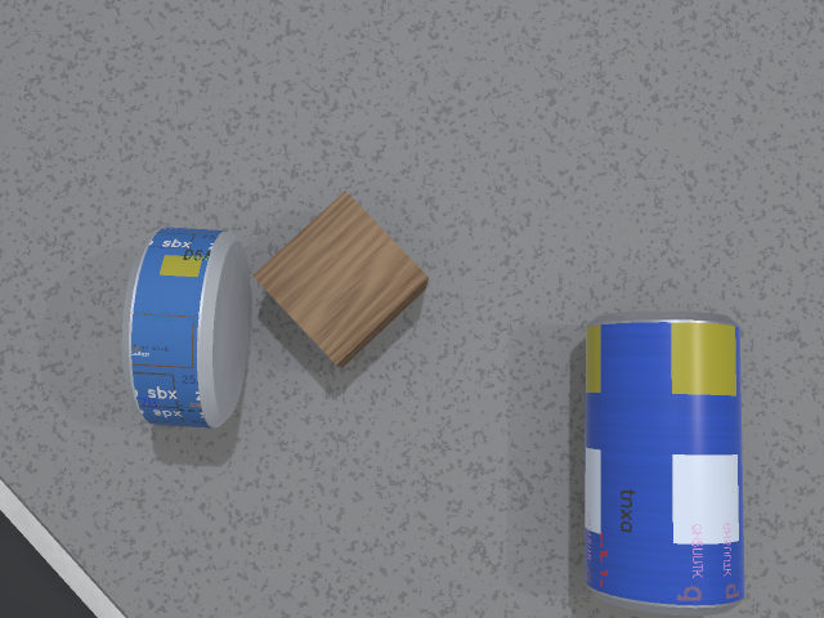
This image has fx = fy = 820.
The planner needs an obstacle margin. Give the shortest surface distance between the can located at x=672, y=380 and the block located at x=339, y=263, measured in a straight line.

74 millimeters

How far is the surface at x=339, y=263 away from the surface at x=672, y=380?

149 millimeters

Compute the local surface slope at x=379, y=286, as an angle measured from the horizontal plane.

0 degrees

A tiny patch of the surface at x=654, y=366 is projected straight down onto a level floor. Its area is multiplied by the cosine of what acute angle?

22 degrees

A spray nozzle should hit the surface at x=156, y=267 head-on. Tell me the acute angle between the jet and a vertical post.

28 degrees

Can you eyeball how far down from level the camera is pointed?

84 degrees

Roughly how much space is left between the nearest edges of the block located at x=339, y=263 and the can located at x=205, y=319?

6 millimeters

